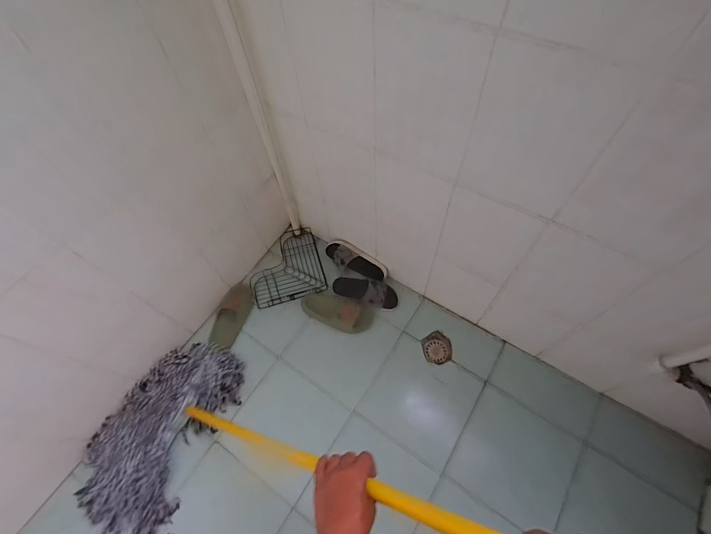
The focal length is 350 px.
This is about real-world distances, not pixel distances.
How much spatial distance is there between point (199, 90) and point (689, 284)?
1067 millimetres

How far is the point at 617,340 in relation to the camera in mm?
797

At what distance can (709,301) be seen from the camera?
2.002 feet

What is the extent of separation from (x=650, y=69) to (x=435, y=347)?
88.2 centimetres

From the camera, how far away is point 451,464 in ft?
3.247

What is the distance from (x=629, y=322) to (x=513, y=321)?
11.64 inches

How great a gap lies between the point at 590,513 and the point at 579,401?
0.968 feet

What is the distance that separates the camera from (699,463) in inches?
35.99

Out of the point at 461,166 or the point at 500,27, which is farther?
the point at 461,166

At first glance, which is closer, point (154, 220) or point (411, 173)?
point (411, 173)

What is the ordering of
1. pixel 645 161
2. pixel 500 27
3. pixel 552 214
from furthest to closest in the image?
pixel 552 214, pixel 645 161, pixel 500 27

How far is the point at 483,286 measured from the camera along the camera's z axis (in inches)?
39.60

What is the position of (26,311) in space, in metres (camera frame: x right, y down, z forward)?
(-0.676, 0.092, 0.719)

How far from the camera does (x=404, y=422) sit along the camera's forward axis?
1044 millimetres

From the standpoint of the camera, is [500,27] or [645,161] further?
[645,161]

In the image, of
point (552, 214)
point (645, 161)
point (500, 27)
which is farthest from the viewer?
point (552, 214)

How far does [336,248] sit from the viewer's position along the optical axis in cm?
125.6

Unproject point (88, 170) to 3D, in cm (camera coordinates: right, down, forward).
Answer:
(-53.3, -19.3, 69.9)

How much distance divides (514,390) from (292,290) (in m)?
0.797

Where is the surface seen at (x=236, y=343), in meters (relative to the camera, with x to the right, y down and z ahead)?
(-0.398, 0.256, 1.171)

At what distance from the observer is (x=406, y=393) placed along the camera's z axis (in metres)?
1.073

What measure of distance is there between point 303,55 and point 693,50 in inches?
24.09

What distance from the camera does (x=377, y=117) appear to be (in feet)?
2.343
